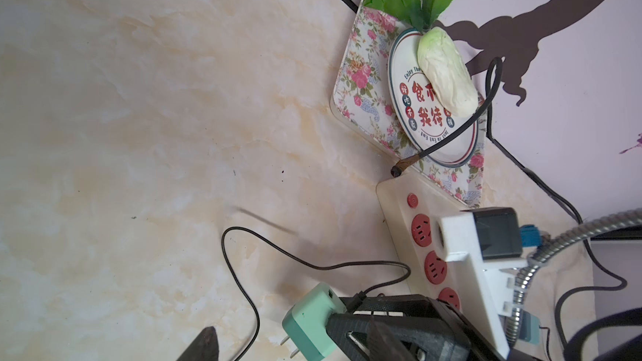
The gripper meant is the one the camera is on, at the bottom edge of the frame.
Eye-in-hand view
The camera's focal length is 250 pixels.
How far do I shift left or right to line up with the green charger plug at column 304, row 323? Something like 1.1 centimetres right.
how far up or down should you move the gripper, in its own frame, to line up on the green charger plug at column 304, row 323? Go 7.5 centimetres down.
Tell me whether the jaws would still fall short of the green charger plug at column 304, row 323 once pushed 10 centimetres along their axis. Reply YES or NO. NO.
